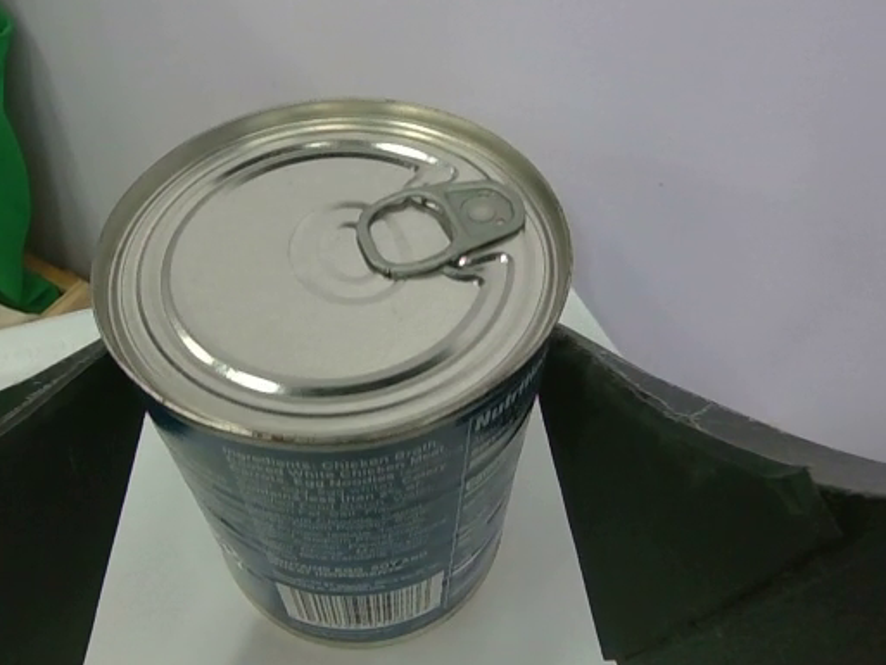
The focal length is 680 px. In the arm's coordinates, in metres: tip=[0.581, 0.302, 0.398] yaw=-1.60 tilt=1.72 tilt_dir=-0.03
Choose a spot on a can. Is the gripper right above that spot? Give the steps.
Can: at (332, 280)
Where the gripper would land: (340, 346)
Error right in the picture ≈ -0.001 m
Error up in the picture ≈ -0.014 m, ignoring height (the point only appears above the landing spot because of the viewpoint)
Picture right, in the arm's axes = (cos(yaw), sin(yaw)) = (cos(-1.60), sin(-1.60)) = (-0.029, -1.000)
Picture up, in the arm's axes = (-sin(yaw), cos(yaw)) = (1.000, -0.029)
Move = error right * picture right + error up * picture up = -0.001 * (-0.029, -1.000) + (-0.014) * (1.000, -0.029) = (-0.014, 0.001) m
Goal = tip + move = (0.581, 0.302) + (-0.014, 0.001) = (0.567, 0.303) m
Length of the move = sqrt((-0.014)^2 + 0.001^2) = 0.014 m
Lined up (within 0.02 m)? 0.014 < 0.02, so yes
